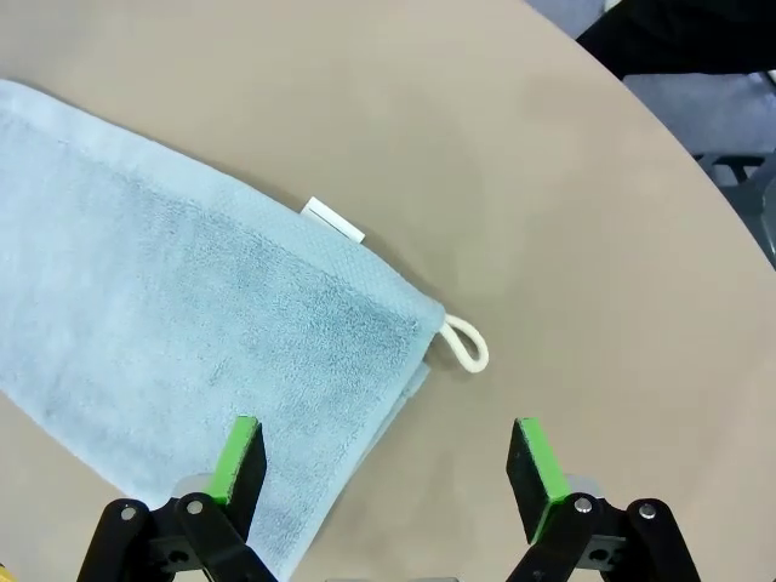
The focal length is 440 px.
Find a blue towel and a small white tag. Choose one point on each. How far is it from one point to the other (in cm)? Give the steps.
Blue towel: at (176, 303), depth ~ 20.1 cm
Small white tag: at (313, 209), depth ~ 19.6 cm
Difference in the image plane ~ 8.3 cm
Depth difference = 20.1 - 19.6 = 0.5 cm
Straight-line distance = sqrt(difference in the image plane**2 + depth difference**2) = sqrt(8.3**2 + 0.5**2) = 8.3 cm
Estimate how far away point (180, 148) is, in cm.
19.2
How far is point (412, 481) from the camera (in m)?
0.216
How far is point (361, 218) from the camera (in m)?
0.197
